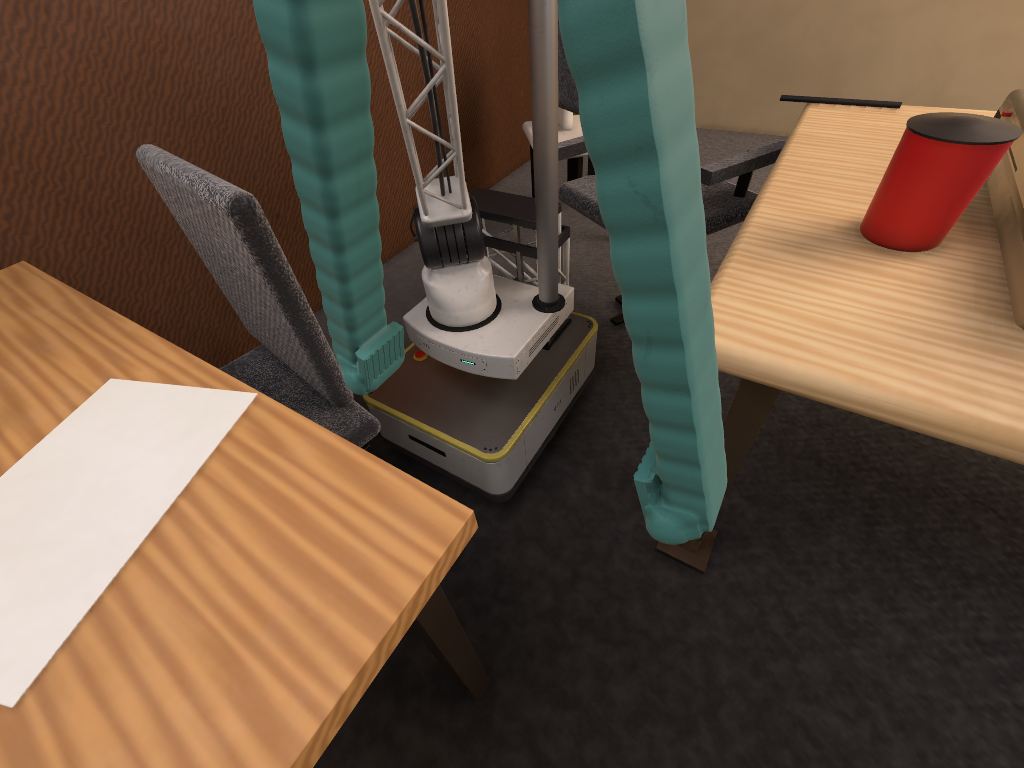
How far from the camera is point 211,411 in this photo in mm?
594

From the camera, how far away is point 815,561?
1169mm

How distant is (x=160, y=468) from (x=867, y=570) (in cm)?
152.0

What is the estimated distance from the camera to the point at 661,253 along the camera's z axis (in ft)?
0.420

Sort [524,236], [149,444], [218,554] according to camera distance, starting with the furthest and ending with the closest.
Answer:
[524,236]
[149,444]
[218,554]

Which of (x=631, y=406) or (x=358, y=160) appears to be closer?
(x=358, y=160)

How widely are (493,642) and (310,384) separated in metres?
0.765

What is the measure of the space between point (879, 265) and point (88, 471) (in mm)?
1171

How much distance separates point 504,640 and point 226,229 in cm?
105.9

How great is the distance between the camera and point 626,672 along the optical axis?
1.031 m

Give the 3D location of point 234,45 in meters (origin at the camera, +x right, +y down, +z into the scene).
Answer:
(-0.936, -1.142, 1.498)

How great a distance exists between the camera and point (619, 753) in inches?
36.73

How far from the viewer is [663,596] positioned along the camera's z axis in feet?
3.735

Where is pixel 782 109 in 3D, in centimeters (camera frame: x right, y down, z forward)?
(190.7, -193.6, 313.1)

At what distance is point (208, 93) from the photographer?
1481 mm

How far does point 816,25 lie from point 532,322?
10.602ft

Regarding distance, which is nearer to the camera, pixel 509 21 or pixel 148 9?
pixel 148 9

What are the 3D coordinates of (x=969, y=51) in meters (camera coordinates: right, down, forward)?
(2.605, -1.893, 2.528)

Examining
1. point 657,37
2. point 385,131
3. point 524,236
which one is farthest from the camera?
point 524,236

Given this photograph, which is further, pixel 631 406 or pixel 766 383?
pixel 631 406

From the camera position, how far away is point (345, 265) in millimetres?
228

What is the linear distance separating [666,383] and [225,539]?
1.631ft

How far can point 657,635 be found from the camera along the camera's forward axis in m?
1.079
